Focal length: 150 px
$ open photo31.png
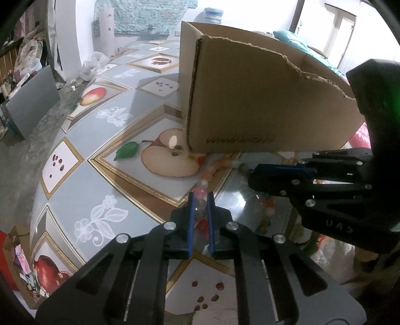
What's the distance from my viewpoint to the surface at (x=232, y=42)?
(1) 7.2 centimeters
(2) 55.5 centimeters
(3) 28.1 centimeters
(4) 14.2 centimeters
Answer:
(1)
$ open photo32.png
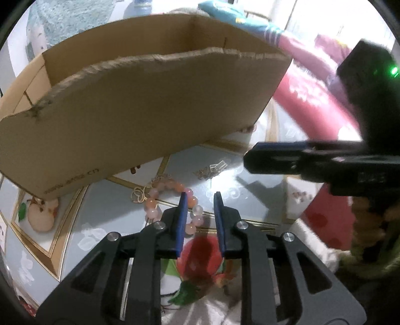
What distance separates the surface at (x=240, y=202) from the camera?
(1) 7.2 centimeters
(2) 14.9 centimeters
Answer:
(2)
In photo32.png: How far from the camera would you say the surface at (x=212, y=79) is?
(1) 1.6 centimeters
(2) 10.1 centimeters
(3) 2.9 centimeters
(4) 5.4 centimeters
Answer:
(2)
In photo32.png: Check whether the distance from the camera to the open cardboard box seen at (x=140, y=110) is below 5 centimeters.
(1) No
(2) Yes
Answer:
(1)
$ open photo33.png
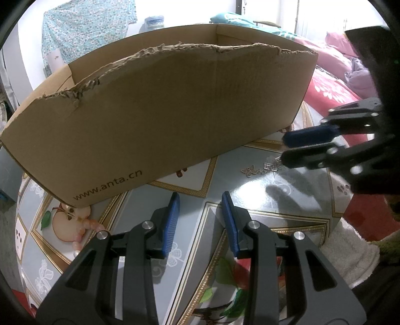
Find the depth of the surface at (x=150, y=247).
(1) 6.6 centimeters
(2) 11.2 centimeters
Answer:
(1)
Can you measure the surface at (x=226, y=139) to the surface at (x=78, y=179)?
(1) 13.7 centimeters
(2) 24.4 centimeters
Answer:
(1)
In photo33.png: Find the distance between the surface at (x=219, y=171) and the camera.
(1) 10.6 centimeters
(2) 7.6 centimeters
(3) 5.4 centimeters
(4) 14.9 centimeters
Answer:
(4)
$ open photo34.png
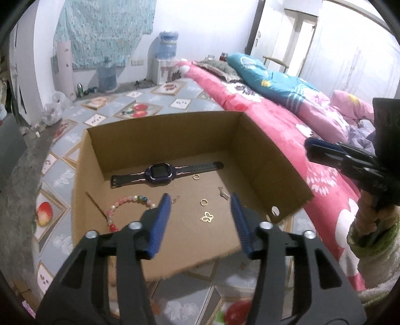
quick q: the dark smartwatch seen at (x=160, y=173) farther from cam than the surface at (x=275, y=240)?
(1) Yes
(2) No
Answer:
(1)
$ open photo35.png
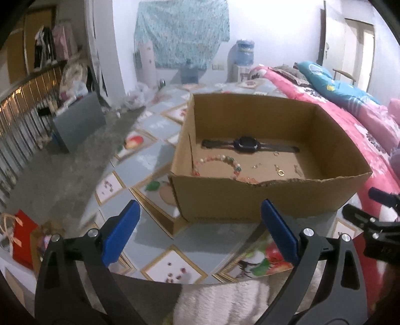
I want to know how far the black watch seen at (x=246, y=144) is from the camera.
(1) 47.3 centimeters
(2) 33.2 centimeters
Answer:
(2)
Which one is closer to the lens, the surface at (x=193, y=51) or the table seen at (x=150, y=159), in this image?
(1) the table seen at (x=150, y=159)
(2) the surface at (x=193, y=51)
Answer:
(1)
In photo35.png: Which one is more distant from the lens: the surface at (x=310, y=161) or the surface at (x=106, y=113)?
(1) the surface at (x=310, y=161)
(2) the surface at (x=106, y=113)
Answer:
(2)
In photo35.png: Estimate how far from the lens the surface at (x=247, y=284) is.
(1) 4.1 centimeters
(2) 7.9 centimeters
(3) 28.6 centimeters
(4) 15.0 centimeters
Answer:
(4)
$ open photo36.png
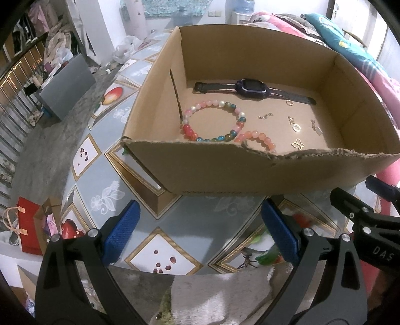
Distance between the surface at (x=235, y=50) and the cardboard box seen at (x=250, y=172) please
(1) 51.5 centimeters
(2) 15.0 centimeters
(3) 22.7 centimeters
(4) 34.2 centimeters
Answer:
(3)
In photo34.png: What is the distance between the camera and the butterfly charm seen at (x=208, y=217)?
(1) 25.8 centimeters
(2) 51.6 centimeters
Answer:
(1)
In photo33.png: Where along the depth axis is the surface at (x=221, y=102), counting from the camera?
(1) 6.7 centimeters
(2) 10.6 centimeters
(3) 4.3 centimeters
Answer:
(2)
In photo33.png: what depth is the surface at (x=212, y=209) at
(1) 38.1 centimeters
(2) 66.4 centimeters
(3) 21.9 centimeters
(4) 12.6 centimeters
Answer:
(4)
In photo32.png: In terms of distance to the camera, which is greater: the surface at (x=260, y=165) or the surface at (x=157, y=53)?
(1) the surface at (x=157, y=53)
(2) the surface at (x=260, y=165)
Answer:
(1)
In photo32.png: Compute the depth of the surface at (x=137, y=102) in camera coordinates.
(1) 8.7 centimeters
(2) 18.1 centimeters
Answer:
(1)
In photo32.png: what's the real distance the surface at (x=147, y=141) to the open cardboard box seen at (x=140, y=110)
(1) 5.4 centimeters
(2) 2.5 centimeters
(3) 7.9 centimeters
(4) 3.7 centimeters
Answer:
(4)
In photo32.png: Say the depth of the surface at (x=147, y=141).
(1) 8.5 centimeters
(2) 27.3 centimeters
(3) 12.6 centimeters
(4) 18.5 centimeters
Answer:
(3)
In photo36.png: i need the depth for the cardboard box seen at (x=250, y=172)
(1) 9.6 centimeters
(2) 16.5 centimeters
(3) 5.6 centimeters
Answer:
(1)
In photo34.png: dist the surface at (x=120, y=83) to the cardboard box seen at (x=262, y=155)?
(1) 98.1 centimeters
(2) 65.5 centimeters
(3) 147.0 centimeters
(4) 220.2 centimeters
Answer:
(4)
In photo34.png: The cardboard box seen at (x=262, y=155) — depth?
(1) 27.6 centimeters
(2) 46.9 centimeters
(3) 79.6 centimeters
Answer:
(1)
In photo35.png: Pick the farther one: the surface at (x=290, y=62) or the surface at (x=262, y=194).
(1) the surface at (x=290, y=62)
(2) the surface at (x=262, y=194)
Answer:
(1)
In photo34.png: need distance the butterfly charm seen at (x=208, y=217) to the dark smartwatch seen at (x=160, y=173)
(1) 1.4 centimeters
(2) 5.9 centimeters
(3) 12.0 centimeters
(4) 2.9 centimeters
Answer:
(3)
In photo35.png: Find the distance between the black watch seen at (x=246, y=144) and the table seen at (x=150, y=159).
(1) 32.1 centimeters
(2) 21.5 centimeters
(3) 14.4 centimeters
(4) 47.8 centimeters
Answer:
(2)
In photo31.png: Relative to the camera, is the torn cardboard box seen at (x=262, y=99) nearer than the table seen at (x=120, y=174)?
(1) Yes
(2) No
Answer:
(1)
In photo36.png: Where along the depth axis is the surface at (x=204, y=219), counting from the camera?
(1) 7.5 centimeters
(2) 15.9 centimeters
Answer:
(2)
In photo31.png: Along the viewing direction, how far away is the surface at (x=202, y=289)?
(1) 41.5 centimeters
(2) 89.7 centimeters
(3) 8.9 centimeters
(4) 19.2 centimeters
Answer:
(3)
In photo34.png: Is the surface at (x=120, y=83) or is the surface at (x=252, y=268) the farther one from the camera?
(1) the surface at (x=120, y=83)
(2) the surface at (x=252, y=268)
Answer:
(1)
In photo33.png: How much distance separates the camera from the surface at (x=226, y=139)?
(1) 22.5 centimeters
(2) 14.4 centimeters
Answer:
(2)
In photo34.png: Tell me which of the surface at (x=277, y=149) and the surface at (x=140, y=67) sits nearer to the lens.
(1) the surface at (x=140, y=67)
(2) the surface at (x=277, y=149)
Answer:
(2)
